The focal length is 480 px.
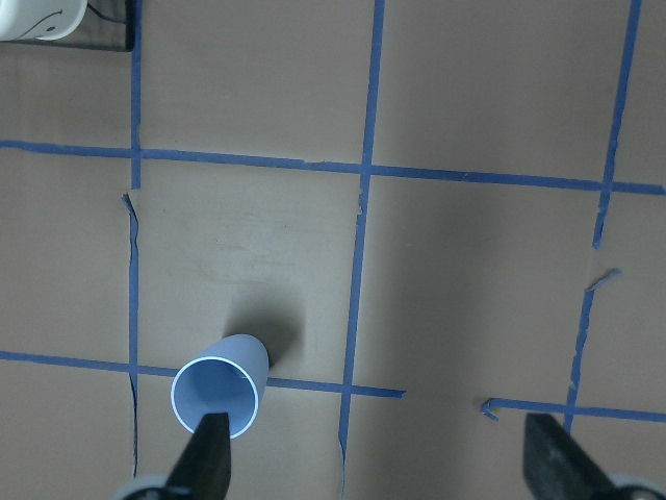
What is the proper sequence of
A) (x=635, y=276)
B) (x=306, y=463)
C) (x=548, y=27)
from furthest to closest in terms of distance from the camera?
(x=306, y=463) > (x=635, y=276) > (x=548, y=27)

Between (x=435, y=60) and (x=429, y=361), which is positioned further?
(x=429, y=361)

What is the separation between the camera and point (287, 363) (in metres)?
0.529

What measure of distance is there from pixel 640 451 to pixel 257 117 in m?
0.541

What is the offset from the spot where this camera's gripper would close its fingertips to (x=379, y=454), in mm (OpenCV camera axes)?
(36, 169, 379)

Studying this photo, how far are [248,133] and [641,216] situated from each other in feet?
1.329

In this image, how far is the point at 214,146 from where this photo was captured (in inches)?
19.59

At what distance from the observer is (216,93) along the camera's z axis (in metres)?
0.489

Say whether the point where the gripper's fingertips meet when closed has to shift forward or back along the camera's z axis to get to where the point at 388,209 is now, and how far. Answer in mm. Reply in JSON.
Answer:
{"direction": "forward", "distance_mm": 337}

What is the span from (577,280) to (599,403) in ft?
0.453

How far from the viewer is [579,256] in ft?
1.615

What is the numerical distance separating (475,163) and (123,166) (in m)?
0.363

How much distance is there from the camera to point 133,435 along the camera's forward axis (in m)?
0.554

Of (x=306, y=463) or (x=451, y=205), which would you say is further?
(x=306, y=463)

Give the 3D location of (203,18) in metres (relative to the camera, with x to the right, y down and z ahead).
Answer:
(-0.131, -0.232, 0.479)

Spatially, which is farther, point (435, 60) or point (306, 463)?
point (306, 463)

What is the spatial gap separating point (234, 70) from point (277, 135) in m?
0.077

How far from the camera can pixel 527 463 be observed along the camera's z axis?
14.4cm

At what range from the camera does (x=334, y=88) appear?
1.580 ft

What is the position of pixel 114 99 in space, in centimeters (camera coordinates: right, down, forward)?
(-22.7, -15.7, 49.6)

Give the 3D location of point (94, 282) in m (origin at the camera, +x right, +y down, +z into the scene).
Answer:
(-0.264, 0.034, 0.528)

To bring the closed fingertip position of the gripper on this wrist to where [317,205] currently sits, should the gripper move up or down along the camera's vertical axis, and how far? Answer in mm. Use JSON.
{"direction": "up", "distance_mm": 105}

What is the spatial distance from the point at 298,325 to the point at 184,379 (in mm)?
130

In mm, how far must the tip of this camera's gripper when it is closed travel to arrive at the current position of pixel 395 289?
353

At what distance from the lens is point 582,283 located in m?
0.496

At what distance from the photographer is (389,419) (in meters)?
0.532

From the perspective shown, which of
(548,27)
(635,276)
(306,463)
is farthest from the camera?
(306,463)
